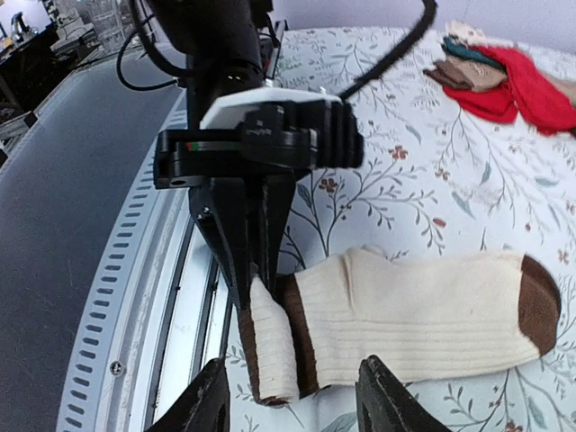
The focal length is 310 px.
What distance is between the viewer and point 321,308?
0.598ft

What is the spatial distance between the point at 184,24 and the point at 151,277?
0.590 ft

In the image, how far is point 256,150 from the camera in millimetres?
118

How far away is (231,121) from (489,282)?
196 millimetres

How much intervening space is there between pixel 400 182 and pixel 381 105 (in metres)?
0.118

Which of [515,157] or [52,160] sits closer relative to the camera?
[515,157]

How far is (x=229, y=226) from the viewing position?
16.2 centimetres

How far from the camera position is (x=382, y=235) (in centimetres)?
22.0

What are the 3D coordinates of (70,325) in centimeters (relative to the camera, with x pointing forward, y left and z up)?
(19.8, 18.1, -9.2)

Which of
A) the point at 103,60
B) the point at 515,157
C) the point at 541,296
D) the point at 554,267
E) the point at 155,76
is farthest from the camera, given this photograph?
the point at 103,60

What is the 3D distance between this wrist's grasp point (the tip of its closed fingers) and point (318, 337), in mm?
79

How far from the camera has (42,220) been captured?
27.8 cm

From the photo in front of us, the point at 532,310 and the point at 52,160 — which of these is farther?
the point at 52,160

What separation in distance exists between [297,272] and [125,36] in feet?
2.630

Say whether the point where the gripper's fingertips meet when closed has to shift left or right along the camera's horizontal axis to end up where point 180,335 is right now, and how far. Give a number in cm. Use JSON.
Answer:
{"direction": "left", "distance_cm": 7.6}

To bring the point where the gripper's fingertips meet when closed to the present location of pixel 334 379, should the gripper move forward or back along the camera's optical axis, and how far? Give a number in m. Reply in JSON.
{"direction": "forward", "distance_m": 0.057}

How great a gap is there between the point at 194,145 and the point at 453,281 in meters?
0.184

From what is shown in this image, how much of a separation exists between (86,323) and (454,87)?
452 millimetres

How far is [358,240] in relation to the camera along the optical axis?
0.721 ft

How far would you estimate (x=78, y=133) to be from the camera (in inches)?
15.04

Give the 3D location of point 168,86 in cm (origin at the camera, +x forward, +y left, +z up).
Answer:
(41.3, 18.2, 19.2)

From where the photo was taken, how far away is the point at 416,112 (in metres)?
0.306

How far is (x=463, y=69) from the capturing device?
0.333m

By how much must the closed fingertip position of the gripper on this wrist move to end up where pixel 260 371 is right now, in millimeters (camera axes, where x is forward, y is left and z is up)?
(52, 16, -30)

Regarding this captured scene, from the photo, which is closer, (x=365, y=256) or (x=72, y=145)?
(x=365, y=256)

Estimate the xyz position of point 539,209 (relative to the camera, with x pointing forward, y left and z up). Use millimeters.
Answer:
(211, -223, 4)

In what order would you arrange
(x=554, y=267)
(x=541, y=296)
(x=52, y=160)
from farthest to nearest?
(x=52, y=160), (x=554, y=267), (x=541, y=296)
